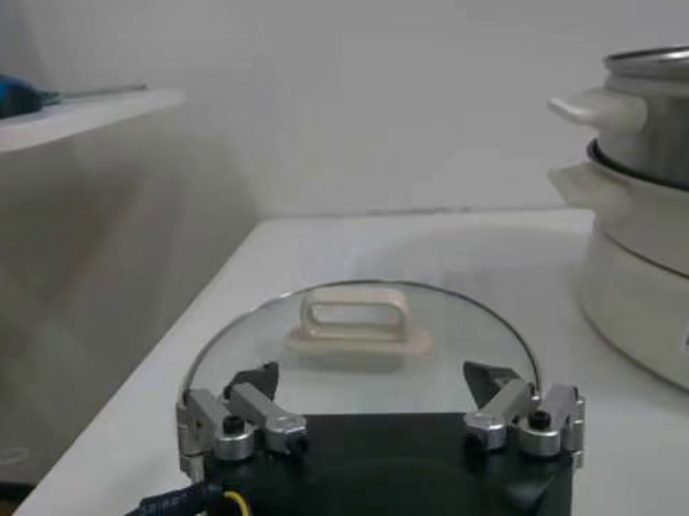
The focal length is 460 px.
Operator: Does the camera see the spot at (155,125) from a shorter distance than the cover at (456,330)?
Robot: no
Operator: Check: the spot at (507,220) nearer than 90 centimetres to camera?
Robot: yes
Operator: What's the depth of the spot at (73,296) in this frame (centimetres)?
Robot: 85.3
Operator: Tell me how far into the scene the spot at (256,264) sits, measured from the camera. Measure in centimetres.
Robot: 58.4
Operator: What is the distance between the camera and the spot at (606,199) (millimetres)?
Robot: 328
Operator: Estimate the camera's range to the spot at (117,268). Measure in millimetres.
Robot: 815
